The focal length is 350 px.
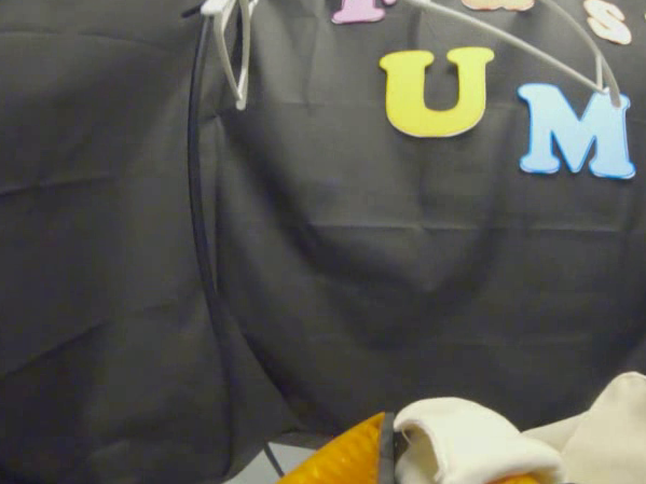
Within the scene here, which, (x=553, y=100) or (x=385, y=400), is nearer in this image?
(x=553, y=100)

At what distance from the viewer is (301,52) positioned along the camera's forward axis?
3.040 feet

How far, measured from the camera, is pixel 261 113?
95.4 cm

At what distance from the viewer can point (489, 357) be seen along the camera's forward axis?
0.82m

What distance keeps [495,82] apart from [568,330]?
81.8 cm

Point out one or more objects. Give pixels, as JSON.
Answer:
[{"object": "black booth wall", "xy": [68, 280]}]

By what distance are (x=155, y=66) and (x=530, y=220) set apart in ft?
3.60

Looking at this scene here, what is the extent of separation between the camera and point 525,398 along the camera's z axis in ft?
2.59

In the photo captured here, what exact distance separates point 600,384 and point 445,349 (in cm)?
52.5

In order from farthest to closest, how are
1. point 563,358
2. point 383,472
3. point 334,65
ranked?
point 334,65 → point 563,358 → point 383,472

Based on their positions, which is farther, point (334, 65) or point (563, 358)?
point (334, 65)

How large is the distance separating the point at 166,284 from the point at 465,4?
1290 millimetres

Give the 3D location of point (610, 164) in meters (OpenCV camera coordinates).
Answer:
(0.762, -0.251, 0.671)

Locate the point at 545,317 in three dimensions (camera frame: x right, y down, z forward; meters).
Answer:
(0.585, 0.236, 0.764)

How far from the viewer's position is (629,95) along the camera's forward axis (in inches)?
24.50

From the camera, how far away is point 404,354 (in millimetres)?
908

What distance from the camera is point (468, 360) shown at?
84.6 centimetres

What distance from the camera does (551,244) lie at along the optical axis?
0.75 metres
